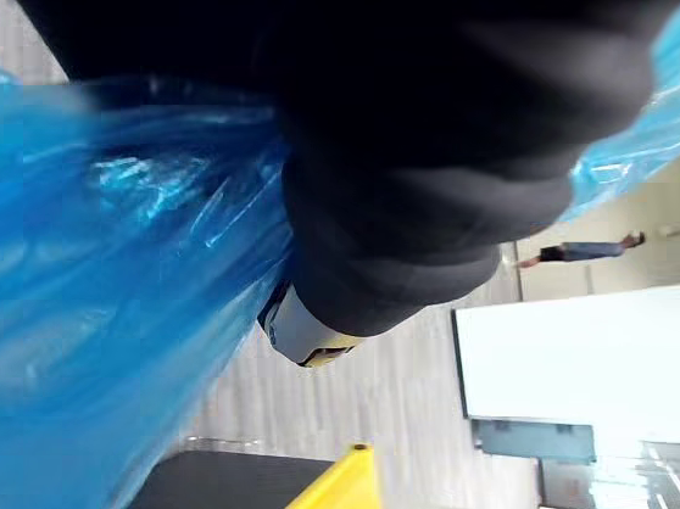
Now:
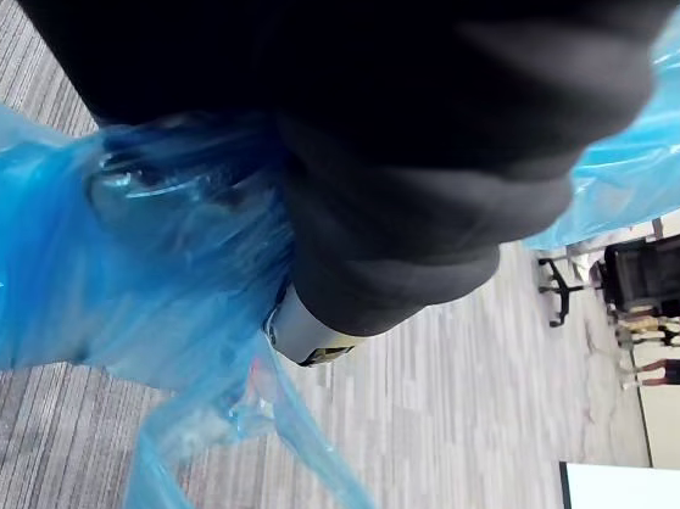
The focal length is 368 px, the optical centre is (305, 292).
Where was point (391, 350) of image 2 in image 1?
hidden
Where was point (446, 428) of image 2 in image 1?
hidden
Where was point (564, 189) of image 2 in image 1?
on the gripper
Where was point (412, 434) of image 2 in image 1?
hidden
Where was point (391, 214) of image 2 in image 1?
on the gripper
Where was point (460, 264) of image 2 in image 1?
on the gripper
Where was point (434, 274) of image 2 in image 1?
on the gripper
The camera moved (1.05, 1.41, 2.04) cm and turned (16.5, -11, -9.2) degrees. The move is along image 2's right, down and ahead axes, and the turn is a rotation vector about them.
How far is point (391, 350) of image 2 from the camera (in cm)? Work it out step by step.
Match in image 1: hidden, so can't triangulate
Estimated depth ≈ 105.1 cm
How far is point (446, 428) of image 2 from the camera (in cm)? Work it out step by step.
Match in image 1: hidden, so can't triangulate
Estimated depth ≈ 114.1 cm
